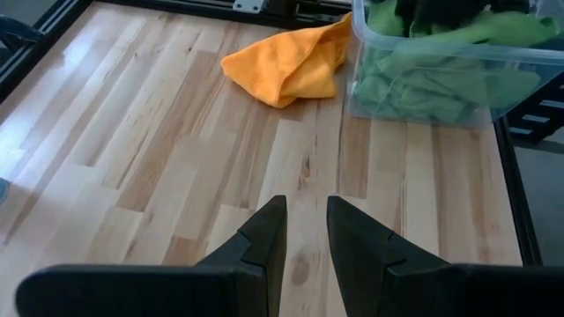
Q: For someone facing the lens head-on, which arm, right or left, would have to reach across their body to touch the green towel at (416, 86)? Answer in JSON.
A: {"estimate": "right"}
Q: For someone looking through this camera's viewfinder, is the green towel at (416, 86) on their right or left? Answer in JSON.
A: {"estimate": "right"}
